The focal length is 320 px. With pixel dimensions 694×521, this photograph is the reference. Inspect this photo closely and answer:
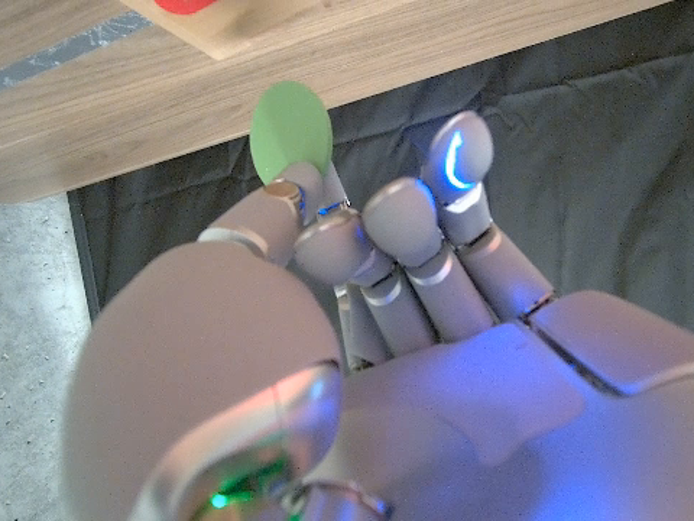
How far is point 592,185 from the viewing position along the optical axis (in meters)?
0.457

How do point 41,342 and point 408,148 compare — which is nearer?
point 408,148

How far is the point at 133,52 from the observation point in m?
0.324

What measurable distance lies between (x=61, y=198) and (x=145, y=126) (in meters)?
0.429

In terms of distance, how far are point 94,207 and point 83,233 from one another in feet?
0.178

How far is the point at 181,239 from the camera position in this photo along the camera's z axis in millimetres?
622

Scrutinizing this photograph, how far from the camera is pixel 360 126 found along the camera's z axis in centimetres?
51.3

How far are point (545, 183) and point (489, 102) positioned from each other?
0.142 m

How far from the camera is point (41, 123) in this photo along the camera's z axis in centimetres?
41.4

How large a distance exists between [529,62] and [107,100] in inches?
21.42

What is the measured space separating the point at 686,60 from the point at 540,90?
0.641 ft

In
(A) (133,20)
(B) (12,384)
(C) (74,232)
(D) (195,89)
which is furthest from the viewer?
(C) (74,232)

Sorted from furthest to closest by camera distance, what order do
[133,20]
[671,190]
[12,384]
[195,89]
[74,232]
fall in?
1. [74,232]
2. [12,384]
3. [671,190]
4. [195,89]
5. [133,20]

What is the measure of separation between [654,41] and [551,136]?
17.0 cm

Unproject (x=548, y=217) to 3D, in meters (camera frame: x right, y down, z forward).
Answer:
(0.317, -0.061, 0.474)

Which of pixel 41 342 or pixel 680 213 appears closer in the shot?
pixel 680 213

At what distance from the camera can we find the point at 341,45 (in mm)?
363

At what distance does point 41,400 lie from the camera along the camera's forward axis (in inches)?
25.04

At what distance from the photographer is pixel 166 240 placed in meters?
0.631

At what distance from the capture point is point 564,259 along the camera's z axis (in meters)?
0.479

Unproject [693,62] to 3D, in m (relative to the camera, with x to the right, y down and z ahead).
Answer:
(0.484, -0.254, 0.408)

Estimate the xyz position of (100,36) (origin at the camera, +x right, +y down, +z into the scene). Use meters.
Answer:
(-0.204, -0.172, 0.298)

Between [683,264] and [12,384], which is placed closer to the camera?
[683,264]
